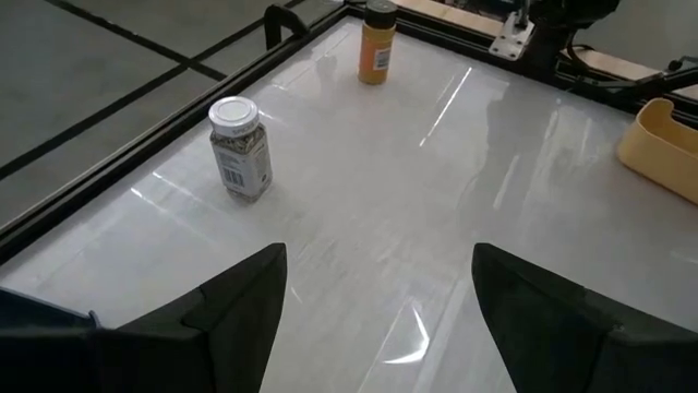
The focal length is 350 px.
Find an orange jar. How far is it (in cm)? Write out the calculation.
Pixel: (378, 42)
Edges: (362, 40), (391, 43)
Apparent span = sqrt((391 - 362)^2 + (43 - 40)^2) = 29 px
Real span ≈ 4.3 cm
Depth = focal length * real span / apparent span = 350 * 4.3 / 29 = 51.9 cm
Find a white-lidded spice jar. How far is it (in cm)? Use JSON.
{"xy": [238, 135], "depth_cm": 32.4}
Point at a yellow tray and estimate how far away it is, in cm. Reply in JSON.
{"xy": [658, 149], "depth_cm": 42.9}
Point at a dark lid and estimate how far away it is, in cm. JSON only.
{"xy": [374, 18], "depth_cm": 48.3}
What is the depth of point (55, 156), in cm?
157.5
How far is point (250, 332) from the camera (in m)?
0.08
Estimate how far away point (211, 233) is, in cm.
37.0
